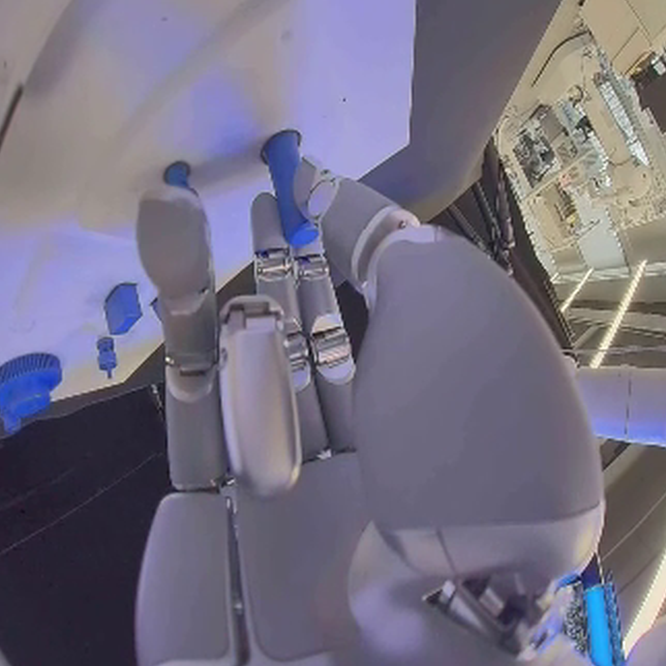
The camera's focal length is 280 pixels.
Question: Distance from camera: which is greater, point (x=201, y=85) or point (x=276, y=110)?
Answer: Point (x=276, y=110).

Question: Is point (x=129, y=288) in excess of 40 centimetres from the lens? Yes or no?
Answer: No.

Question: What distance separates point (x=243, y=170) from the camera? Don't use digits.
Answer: Thirteen centimetres.

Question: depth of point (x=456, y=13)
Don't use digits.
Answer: Ten centimetres.

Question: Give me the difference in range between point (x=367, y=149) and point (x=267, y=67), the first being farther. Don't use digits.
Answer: Ten centimetres.

